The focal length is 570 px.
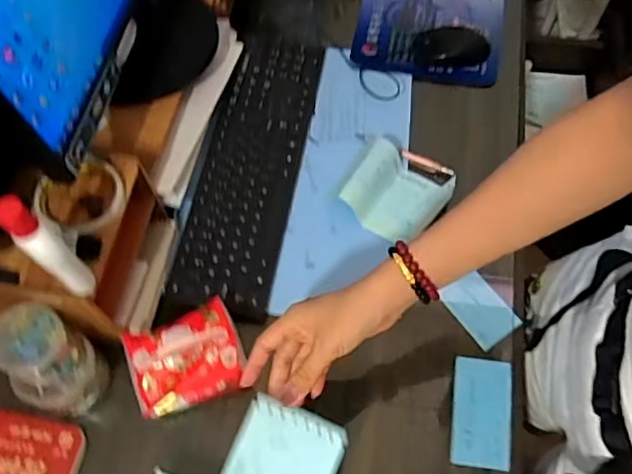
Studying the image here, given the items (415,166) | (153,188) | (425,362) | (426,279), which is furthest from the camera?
(425,362)

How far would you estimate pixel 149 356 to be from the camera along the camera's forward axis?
0.593m

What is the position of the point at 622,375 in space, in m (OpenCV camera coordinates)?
(0.223, 0.102, 0.414)

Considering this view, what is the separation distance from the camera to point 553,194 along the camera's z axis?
44.5cm

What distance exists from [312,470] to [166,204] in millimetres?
371

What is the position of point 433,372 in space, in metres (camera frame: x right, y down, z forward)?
(0.180, 0.209, 0.876)

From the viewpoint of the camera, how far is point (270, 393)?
541 millimetres

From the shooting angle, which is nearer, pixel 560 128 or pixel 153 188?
pixel 560 128

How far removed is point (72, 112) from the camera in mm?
567

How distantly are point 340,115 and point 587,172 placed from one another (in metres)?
0.451

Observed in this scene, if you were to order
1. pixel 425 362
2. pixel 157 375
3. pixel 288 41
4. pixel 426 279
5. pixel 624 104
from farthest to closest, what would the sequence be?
pixel 288 41, pixel 425 362, pixel 157 375, pixel 426 279, pixel 624 104

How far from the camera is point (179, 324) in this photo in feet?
2.014

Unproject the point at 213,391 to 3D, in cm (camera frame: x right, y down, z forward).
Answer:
(-11.0, 16.6, 61.1)

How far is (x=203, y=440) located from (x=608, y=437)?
16.37 inches

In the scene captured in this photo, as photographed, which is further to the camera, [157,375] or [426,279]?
[157,375]

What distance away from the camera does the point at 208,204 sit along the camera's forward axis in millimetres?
736

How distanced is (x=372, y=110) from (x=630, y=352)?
0.513 m

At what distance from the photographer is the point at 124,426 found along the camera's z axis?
2.176 ft

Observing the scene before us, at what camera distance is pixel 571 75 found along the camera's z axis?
3.791 feet

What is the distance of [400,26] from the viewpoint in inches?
35.96

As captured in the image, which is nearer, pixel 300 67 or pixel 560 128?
pixel 560 128

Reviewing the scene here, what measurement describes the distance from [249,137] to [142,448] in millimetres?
419

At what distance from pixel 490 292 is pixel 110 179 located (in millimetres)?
467
